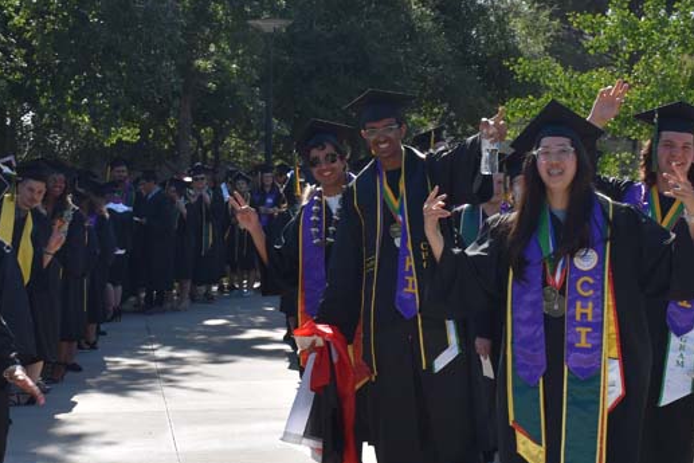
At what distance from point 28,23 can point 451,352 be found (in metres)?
15.8

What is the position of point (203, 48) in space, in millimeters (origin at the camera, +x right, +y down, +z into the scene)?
(-2641, -3355, 26203)

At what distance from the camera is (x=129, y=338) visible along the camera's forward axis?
1542 cm

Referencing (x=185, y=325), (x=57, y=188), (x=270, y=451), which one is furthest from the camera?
(x=185, y=325)

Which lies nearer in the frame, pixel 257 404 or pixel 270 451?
pixel 270 451

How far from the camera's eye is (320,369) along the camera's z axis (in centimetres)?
683

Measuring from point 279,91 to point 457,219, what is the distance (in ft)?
85.1

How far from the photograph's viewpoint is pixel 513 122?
67.4 feet

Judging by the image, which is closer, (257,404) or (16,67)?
(257,404)

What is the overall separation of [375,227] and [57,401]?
495cm

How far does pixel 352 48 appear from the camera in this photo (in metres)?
32.5

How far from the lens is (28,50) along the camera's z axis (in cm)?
2163

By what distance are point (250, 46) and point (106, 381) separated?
16254mm

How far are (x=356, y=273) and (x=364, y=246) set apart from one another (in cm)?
13

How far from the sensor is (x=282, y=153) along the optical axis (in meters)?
38.4

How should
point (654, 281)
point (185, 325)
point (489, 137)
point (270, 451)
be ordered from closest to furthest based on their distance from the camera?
1. point (654, 281)
2. point (489, 137)
3. point (270, 451)
4. point (185, 325)

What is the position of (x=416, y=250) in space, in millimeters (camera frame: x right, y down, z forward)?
(313, 85, 6492)

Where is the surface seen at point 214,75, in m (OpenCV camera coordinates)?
(-2.49, -2.91, 26.70)

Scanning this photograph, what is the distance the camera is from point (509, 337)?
17.5 ft

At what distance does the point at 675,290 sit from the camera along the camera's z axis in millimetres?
5245

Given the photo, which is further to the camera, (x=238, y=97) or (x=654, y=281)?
(x=238, y=97)

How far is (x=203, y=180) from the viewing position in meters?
20.0

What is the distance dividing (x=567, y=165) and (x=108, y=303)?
12.2m
